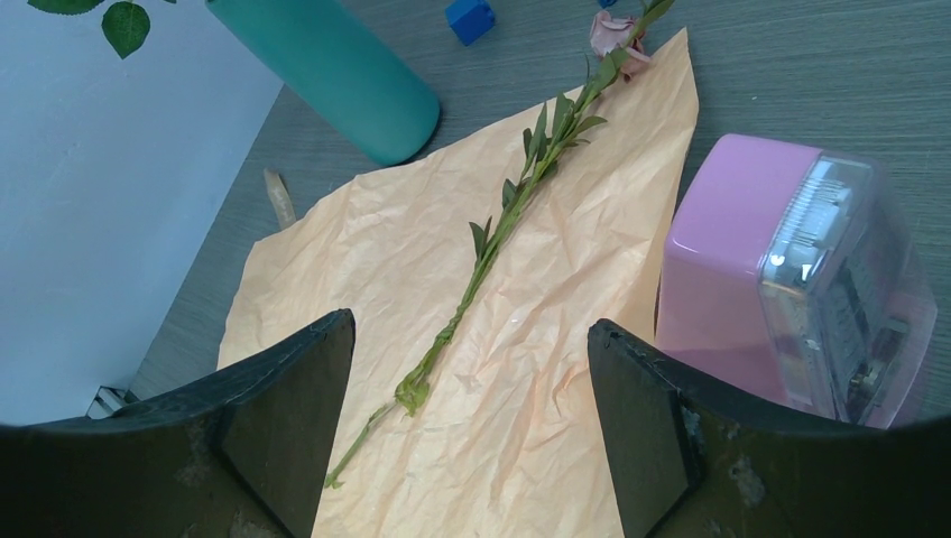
Q1. How much further along its pointing direction must the tool tip go to reach the level of the paper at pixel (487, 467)? Report lengths in inches.
A1. 1.0 inches.

Q2. Am I to the right of the green leafy stem at pixel (546, 146), meaning I should slide left? (yes/no)
A2. No.

Q3. Measure the sideways offset of the paper from the jaws. Report lengths in inches.
A3. 0.4 inches to the right.

Q4. Approach-axis distance from fingertips to the vase, please. Report lengths in inches.
A4. 12.5 inches.

Q5. How much lateral travel brings the tool tip in line with the vase? Report lengths in inches.
A5. 5.3 inches to the left.

